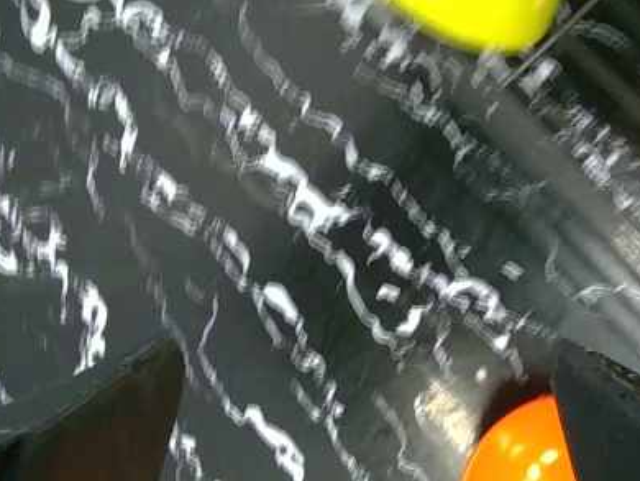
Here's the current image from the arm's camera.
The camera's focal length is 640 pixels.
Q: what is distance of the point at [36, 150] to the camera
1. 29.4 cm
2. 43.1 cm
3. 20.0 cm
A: 2
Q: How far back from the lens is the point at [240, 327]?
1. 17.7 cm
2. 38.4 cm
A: 2
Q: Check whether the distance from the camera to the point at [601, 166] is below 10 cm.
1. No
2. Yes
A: 1
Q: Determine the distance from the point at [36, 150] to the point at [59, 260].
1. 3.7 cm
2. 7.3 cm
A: 2
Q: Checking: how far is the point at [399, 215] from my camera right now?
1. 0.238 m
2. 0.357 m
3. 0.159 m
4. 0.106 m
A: 2
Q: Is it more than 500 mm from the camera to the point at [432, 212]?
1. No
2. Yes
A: 1
